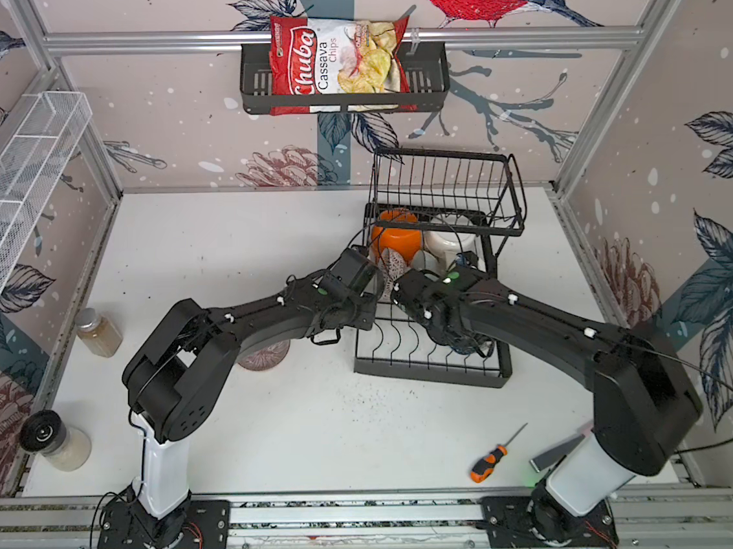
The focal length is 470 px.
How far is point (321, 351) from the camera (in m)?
0.93
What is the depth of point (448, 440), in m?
0.83
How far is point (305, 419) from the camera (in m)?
0.86
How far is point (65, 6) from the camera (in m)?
0.91
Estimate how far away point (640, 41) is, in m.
0.94
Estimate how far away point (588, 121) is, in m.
1.11
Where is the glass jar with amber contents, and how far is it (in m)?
(96, 332), 0.882 m
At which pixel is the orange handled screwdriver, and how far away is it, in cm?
(484, 468), 79.0 cm
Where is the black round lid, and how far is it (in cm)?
(43, 422), 74.2 cm
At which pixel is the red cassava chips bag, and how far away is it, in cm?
(306, 54), 88.2 cm
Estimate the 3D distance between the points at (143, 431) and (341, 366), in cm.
45.6
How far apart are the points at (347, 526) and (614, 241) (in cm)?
82.7
